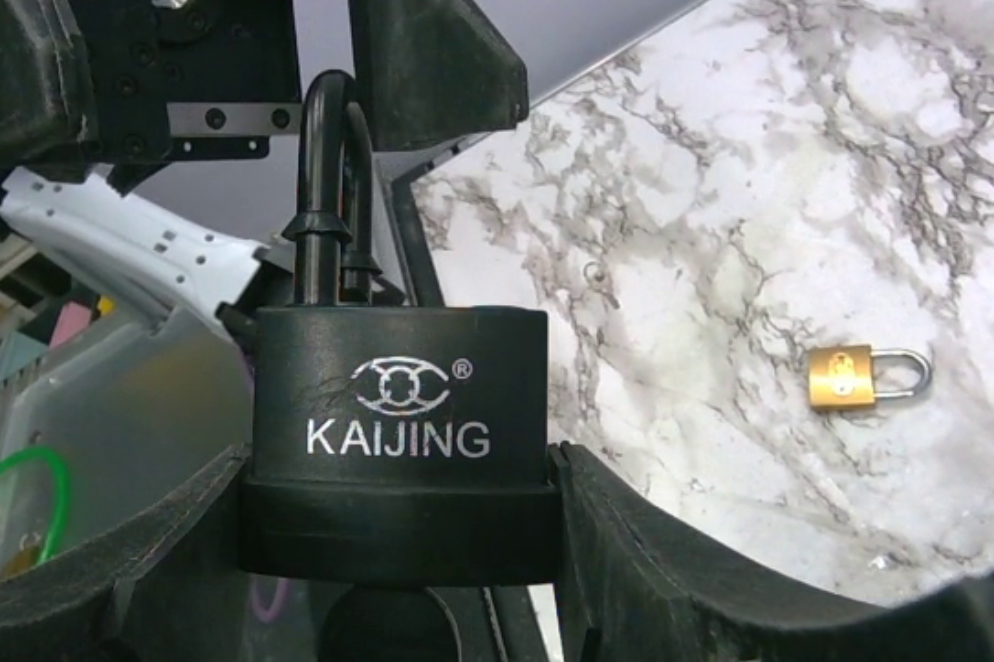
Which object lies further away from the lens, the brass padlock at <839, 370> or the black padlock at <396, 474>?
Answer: The brass padlock.
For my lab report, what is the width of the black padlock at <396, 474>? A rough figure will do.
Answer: About 5 centimeters.
